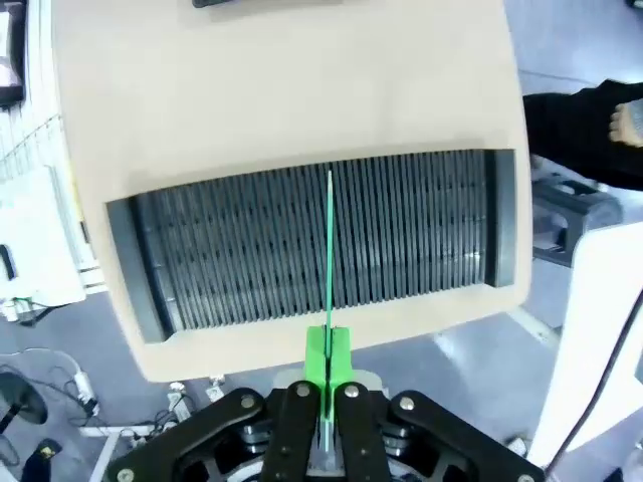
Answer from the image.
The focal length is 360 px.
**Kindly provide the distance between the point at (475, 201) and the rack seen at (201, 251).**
34.1 cm

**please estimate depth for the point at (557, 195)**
117.8 cm

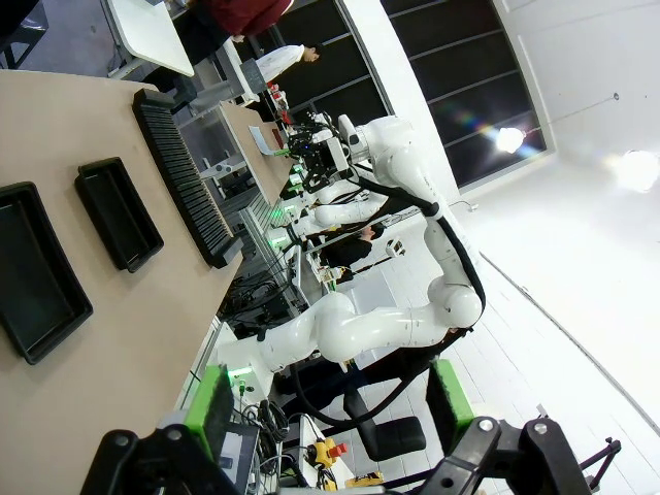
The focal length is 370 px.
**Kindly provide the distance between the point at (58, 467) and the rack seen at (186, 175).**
76.6 cm

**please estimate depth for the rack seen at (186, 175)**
89.8 cm

